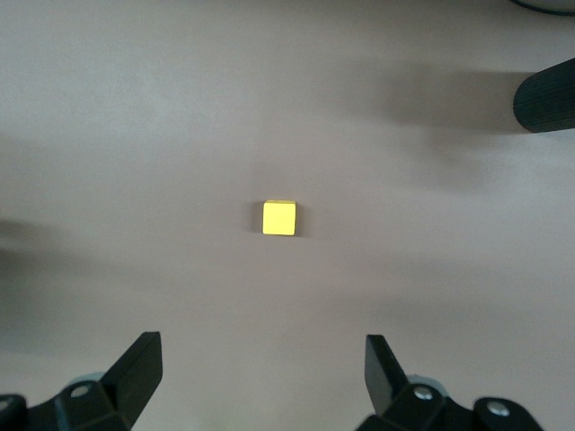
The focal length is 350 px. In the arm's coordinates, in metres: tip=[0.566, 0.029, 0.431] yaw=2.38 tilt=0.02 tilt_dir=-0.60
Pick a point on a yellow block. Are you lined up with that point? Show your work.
Yellow block: at (278, 211)
Where the gripper would land: (286, 225)
Offset right in the image ≈ -0.011 m
Offset up in the image ≈ 0.023 m
Image right, in the arm's axes = (cos(yaw), sin(yaw)) = (cos(2.38), sin(2.38)) = (-0.724, 0.690)
Image up, in the arm's axes = (-sin(yaw), cos(yaw)) = (-0.690, -0.724)
Move = offset right × image right + offset up × image up = -0.011 × (-0.724, 0.690) + 0.023 × (-0.690, -0.724) = (-0.008, -0.024) m
Goal = tip + move = (0.566, 0.029) + (-0.008, -0.024) = (0.558, 0.005) m
Distance to move = √((-0.008)² + (-0.024)²) = 0.025 m
Lined up (within 0.02 m)? 0.025 ≥ 0.02, so no
